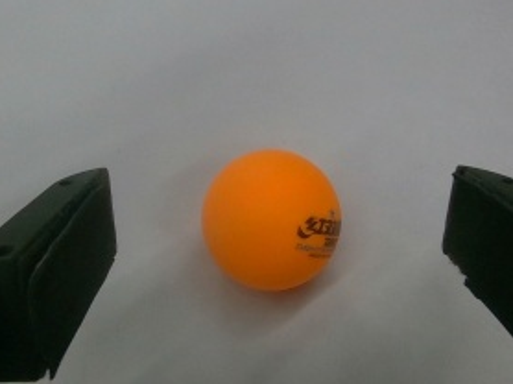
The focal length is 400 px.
**The ball — how wide is it in reality? Report lengths in centimetres. A rough figure will do.**
4 centimeters

**Looking at this photo, what's the depth of the ball?
Options: 10 centimeters | 43 centimeters | 26 centimeters | 16 centimeters**
10 centimeters

